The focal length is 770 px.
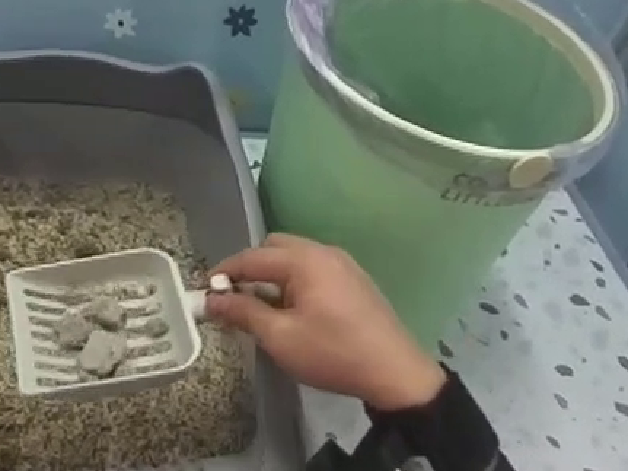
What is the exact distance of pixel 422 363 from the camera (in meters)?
0.456

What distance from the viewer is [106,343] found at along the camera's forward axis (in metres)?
0.483

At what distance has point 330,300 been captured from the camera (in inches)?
18.01

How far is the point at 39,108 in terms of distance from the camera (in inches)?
30.17

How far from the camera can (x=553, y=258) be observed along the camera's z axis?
90.5 centimetres

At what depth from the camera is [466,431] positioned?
1.495 ft

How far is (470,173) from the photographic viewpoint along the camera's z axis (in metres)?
0.531

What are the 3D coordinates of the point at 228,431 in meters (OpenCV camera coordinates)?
(-0.067, 0.153, 0.596)

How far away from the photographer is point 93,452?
57.0 cm

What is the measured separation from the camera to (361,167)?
0.551 meters
